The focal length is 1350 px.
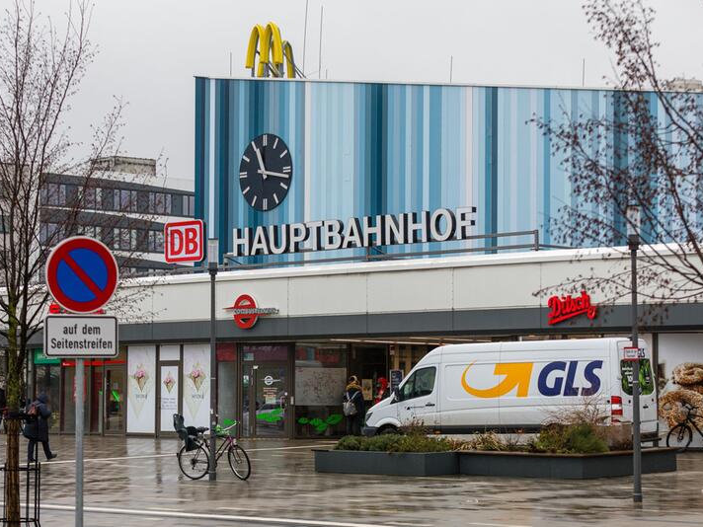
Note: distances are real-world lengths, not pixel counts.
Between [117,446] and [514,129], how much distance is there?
15.8m

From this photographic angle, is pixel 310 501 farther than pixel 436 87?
No

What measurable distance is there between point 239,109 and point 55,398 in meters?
11.7

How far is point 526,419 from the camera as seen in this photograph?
28.6m

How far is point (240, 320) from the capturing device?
39.0m

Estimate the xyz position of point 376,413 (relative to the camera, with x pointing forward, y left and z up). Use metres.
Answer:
(30.88, -0.58, -3.42)

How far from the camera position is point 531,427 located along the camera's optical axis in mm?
28486

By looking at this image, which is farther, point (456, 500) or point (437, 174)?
point (437, 174)

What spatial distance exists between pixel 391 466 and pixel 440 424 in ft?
16.6

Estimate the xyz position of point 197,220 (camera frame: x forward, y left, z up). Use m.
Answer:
(43.35, 4.93, 1.38)

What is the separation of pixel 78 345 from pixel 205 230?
116ft

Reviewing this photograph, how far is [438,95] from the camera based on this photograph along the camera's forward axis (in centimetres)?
4326

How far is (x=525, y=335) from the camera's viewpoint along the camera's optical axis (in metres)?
34.5

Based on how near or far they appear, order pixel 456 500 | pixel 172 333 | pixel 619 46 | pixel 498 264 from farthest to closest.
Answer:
pixel 172 333 → pixel 498 264 → pixel 456 500 → pixel 619 46

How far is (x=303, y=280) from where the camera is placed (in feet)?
125

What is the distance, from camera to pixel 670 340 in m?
32.3

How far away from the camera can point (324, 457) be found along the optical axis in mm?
25857

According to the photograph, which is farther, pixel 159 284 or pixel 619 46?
pixel 159 284

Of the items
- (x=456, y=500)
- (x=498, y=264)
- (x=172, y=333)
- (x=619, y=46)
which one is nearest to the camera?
(x=619, y=46)

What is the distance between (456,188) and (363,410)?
347 inches

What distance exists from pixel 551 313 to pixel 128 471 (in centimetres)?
1154

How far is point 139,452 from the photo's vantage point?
3420 cm

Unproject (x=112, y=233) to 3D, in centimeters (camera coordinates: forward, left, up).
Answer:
(1667, 296, 37)
